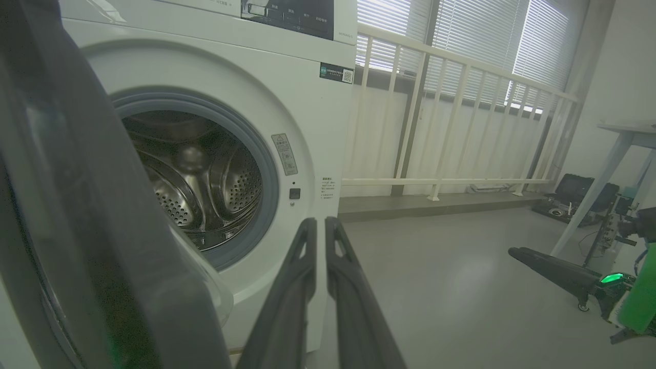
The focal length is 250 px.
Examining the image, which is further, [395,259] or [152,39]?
[395,259]

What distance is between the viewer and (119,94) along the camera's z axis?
0.336 meters

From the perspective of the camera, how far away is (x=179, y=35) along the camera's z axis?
0.332m

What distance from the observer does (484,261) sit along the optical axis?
44.19 inches

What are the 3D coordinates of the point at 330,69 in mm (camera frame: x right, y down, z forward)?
(7, -185, 429)

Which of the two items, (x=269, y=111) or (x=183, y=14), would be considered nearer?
(x=183, y=14)

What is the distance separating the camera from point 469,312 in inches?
32.81

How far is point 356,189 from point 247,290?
1161 millimetres

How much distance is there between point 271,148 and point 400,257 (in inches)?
35.42

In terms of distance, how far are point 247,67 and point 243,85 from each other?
3.0 centimetres

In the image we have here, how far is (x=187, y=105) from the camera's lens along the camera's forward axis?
37.5 centimetres

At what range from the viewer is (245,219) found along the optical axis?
0.496 metres

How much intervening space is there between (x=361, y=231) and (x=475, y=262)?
0.533 m

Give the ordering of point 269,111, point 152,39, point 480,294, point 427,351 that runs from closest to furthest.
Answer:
point 152,39 → point 269,111 → point 427,351 → point 480,294

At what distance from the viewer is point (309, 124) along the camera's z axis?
449mm

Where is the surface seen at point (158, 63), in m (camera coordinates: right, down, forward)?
(-0.232, -0.159, 0.341)

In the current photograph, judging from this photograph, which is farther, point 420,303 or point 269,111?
point 420,303

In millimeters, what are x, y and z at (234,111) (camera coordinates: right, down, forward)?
(-149, -108, 408)

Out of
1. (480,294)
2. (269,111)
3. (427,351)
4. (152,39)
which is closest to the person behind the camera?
(152,39)

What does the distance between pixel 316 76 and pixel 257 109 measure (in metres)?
0.114

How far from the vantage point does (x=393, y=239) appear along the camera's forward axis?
127.7 centimetres

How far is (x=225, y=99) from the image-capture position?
1.288 feet

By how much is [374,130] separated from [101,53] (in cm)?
133.2
